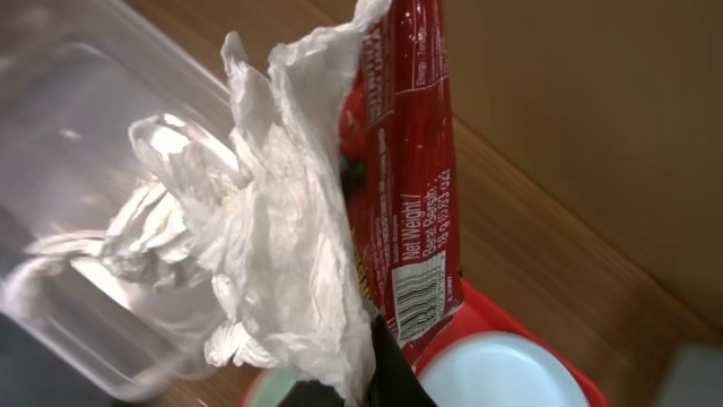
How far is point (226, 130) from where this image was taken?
35.2cm

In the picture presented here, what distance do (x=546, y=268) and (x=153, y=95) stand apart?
436 mm

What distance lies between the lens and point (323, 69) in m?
0.080

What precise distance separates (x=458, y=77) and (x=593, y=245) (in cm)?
24.2

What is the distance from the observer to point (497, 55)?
1.047ft

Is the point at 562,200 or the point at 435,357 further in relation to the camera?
the point at 562,200

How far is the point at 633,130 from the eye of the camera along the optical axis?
0.290m

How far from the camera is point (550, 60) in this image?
0.291m

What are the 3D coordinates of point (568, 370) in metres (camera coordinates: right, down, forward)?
(0.199, 0.160, 0.351)

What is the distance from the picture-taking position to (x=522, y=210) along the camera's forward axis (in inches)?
15.87

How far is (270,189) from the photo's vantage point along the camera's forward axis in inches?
3.55

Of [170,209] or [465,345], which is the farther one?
[465,345]

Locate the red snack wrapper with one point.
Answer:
(409, 170)

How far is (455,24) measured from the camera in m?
0.322

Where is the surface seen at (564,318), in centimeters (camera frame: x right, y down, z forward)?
(21.0, 11.8, 37.8)

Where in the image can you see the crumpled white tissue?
[272, 227]

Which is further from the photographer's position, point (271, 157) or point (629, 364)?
point (629, 364)

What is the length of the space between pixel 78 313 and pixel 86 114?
179 mm

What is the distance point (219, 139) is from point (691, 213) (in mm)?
431

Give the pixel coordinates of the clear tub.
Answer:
[68, 136]
